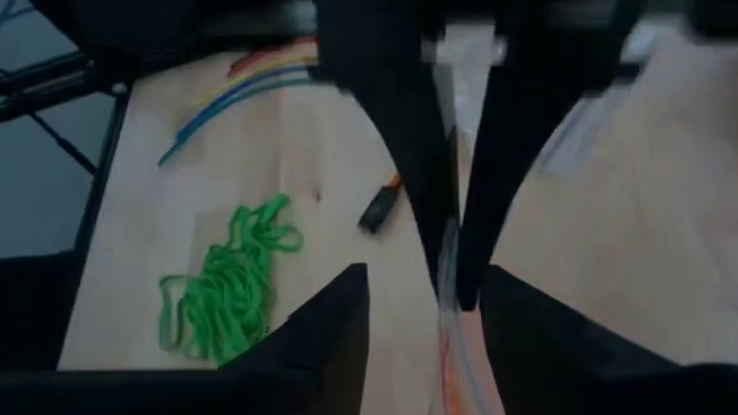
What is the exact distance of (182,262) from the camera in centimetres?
38.3

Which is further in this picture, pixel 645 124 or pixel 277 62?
pixel 277 62

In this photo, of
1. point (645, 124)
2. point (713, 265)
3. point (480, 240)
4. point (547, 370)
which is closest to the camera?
point (547, 370)

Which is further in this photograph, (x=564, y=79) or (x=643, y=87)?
(x=643, y=87)

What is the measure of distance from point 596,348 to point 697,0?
0.084 m

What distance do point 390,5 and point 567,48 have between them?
39mm

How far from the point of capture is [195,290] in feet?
1.071

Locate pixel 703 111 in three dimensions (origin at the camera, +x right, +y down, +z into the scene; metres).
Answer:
(0.253, -0.073, 0.316)

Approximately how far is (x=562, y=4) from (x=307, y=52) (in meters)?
0.416

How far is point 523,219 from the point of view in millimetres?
314

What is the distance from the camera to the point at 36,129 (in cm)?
55.7

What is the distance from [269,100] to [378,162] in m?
0.157

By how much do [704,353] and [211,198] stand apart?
39.7 cm

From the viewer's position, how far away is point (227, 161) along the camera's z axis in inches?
16.95

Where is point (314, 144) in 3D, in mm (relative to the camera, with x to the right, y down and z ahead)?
(-52, -60, 409)

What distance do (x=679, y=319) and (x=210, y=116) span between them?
454mm

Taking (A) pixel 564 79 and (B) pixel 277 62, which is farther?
(B) pixel 277 62

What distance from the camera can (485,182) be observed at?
0.361ft

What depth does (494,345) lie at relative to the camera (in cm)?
8.9

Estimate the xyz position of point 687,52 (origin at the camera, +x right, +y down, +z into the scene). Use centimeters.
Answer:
(26.3, -12.9, 34.4)

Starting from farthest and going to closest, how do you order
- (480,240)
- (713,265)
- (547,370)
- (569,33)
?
(713,265), (480,240), (569,33), (547,370)

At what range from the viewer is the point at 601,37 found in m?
0.086

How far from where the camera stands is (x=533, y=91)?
94 millimetres
